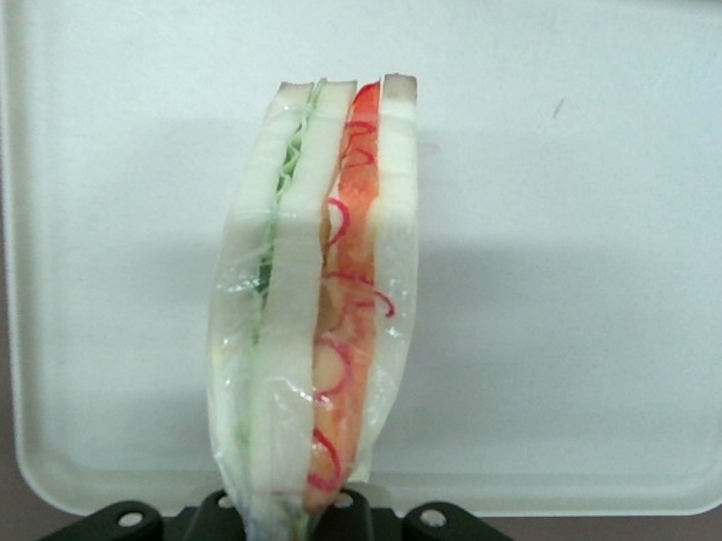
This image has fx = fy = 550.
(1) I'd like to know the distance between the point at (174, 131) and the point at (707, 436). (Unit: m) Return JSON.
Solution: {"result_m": 0.327}
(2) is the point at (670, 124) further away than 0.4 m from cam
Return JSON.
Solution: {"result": false}
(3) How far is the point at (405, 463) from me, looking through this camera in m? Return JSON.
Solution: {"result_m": 0.289}
